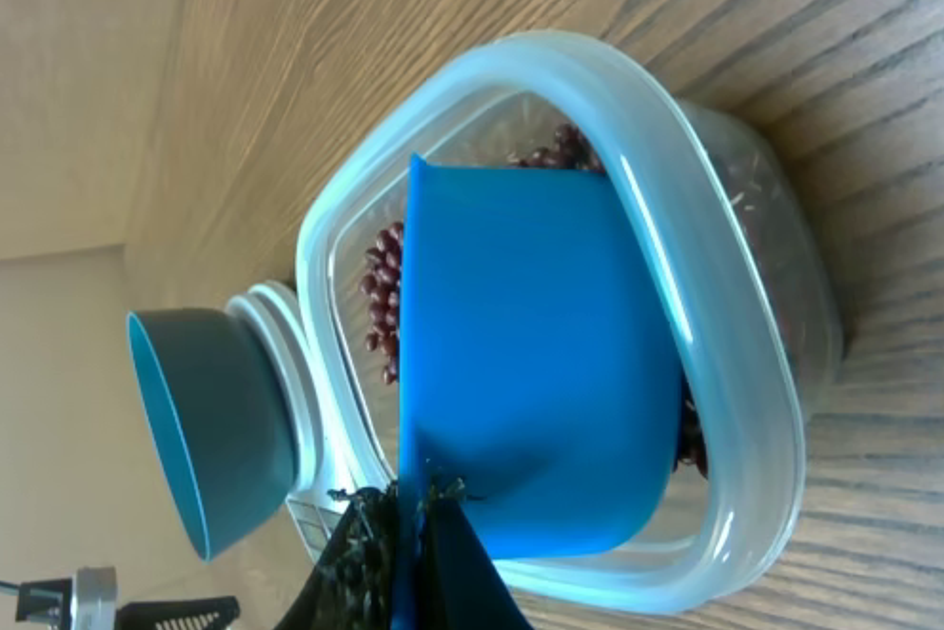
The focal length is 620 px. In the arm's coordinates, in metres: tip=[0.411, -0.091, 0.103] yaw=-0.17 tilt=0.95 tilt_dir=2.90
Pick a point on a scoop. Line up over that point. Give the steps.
Scoop: pixel (531, 356)
Going straight down, the gripper lands at: (491, 487)
Error right in the image ≈ -0.002 m
Error up in the image ≈ 0.020 m
Image right, in the arm's axes = (cos(yaw), sin(yaw)) = (cos(-0.17), sin(-0.17)) = (0.986, -0.169)
Image up, in the arm's axes = (-sin(yaw), cos(yaw)) = (0.169, 0.986)
Move = error right × image right + error up × image up = -0.002 × (0.986, -0.169) + 0.020 × (0.169, 0.986) = (0.001, 0.020) m
Goal = tip + move = (0.411, -0.091) + (0.001, 0.020) = (0.412, -0.071) m
Length of the move = √(0.001² + 0.020²) = 0.02002 m
Lined up before moving (within 0.02 m)? 0.02002 ≥ 0.02, so no
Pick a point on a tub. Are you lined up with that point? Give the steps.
Tub: pixel (731, 337)
Going straight down, the gripper lands at: (491, 487)
Error right in the image ≈ 0.021 m
Error up in the image ≈ 0.028 m
Image right, in the arm's axes = (cos(yaw), sin(yaw)) = (cos(-0.17), sin(-0.17)) = (0.986, -0.169)
Image up, in the arm's axes = (-sin(yaw), cos(yaw)) = (0.169, 0.986)
Move = error right × image right + error up × image up = 0.021 × (0.986, -0.169) + 0.028 × (0.169, 0.986) = (0.025, 0.024) m
Goal = tip + move = (0.411, -0.091) + (0.025, 0.024) = (0.436, -0.067) m
Length of the move = √(0.025² + 0.024²) = 0.035 m
Lined up (within 0.02 m)? 0.035 ≥ 0.02, so no
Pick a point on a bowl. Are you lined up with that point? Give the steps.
Bowl: pixel (208, 433)
Going straight down, the gripper lands at: (491, 487)
Error right in the image ≈ -0.237 m
Error up in the image ≈ -0.124 m (as if seen from straight overhead; perspective puts the point's pixel above the landing spot)
Image right, in the arm's axes = (cos(yaw), sin(yaw)) = (cos(-0.17), sin(-0.17)) = (0.986, -0.169)
Image up, in the arm's axes = (-sin(yaw), cos(yaw)) = (0.169, 0.986)
Move = error right × image right + error up × image up = -0.237 × (0.986, -0.169) + (-0.124) × (0.169, 0.986) = (-0.255, -0.082) m
Goal = tip + move = (0.411, -0.091) + (-0.255, -0.082) = (0.156, -0.173) m
Length of the move = √((-0.255)² + (-0.082)²) = 0.268 m
Lined up (within 0.02 m)? 0.268 ≥ 0.02, so no
